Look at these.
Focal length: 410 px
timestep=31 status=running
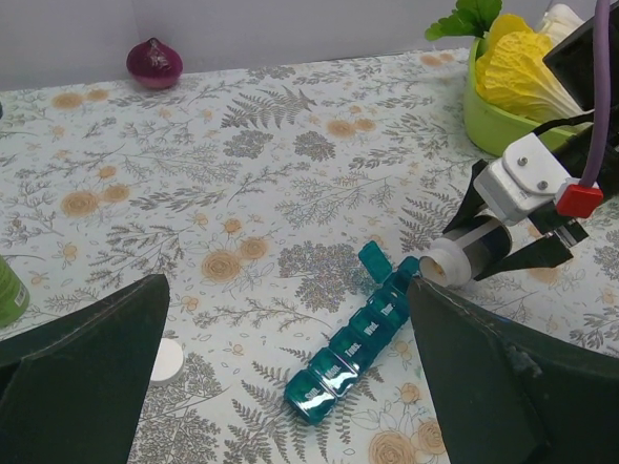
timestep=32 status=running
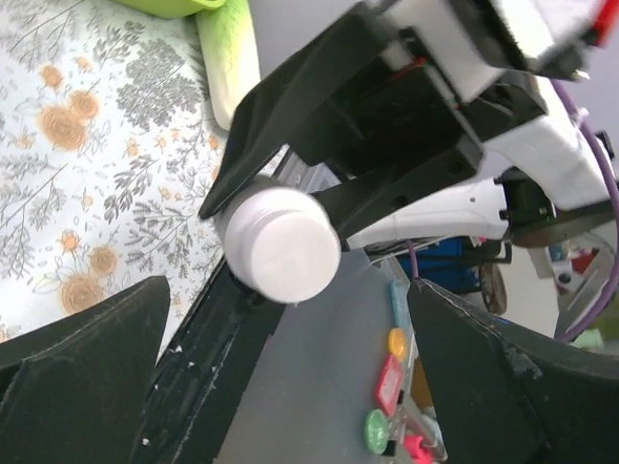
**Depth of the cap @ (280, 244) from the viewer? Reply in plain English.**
16.8 cm or so.

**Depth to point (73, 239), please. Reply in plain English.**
About 38.9 cm.

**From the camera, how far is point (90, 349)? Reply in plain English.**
Somewhere near 8.9 cm.

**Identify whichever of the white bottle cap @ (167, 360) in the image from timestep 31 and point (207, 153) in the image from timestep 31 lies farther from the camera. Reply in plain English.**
Probably point (207, 153) in the image from timestep 31.

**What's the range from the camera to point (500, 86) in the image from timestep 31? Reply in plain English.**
The depth is 51.9 cm.

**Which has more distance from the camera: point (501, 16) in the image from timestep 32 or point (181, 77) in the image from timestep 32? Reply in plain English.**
My answer is point (181, 77) in the image from timestep 32.

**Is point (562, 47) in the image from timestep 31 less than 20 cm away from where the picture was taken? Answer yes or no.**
no

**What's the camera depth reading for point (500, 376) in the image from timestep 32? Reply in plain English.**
It's roughly 8.5 cm from the lens.

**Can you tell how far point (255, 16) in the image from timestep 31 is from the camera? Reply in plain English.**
It's roughly 63.5 cm from the lens.

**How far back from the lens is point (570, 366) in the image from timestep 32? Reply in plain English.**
Its depth is about 7.2 cm.

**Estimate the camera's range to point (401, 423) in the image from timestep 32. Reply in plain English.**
85.3 cm from the camera.

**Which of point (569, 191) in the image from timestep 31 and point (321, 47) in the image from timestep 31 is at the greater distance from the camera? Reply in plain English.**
It's point (321, 47) in the image from timestep 31.

